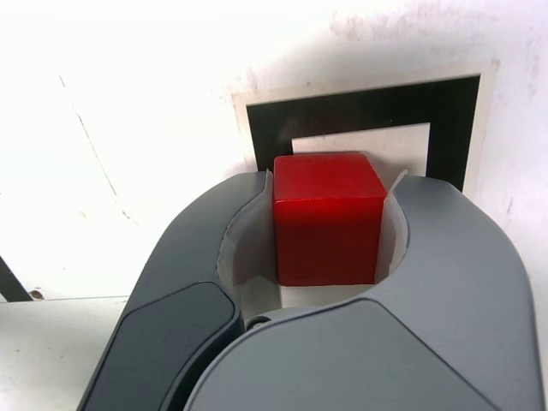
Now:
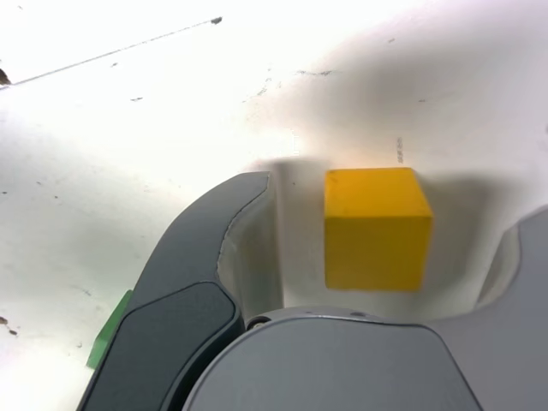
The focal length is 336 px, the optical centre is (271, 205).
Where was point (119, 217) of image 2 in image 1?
hidden
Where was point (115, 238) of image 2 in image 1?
hidden
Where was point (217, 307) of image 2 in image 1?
on the gripper
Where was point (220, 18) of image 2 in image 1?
hidden
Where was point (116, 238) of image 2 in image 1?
hidden
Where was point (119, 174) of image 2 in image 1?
hidden
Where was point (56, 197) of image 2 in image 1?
[61, 357]
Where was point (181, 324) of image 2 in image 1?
on the gripper
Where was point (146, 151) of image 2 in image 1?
hidden
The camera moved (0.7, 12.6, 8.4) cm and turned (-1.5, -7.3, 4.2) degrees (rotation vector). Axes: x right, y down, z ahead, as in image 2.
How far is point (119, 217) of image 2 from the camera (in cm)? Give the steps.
In image 1: hidden, so can't triangulate
Estimated depth ≈ 19.6 cm
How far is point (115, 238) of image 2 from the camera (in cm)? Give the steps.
In image 1: hidden, so can't triangulate
Estimated depth ≈ 20.6 cm
